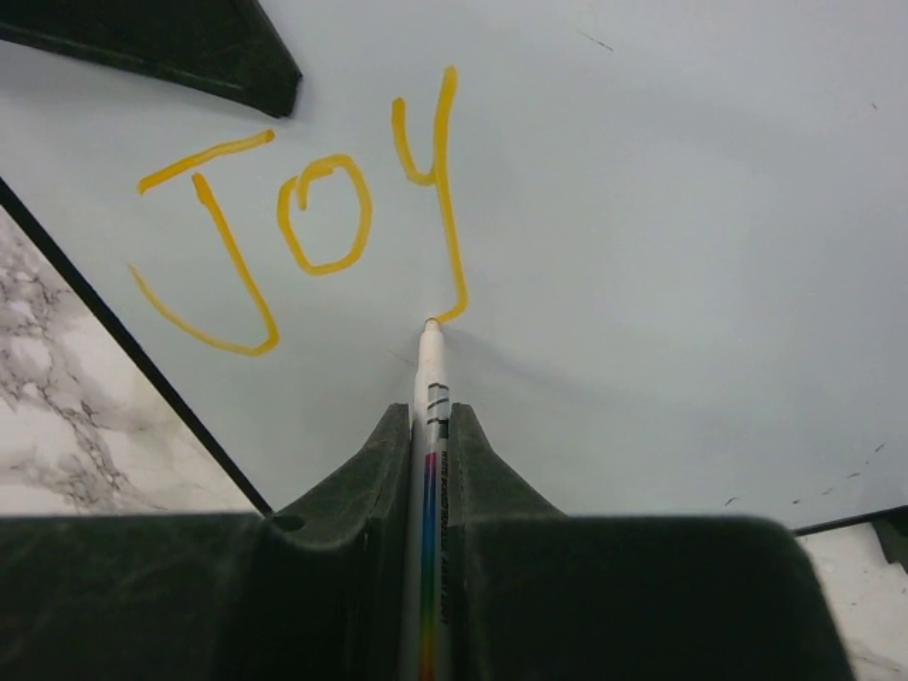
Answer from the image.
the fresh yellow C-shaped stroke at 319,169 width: 3cm
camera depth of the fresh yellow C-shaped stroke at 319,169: 15cm
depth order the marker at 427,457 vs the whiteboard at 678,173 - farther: The whiteboard
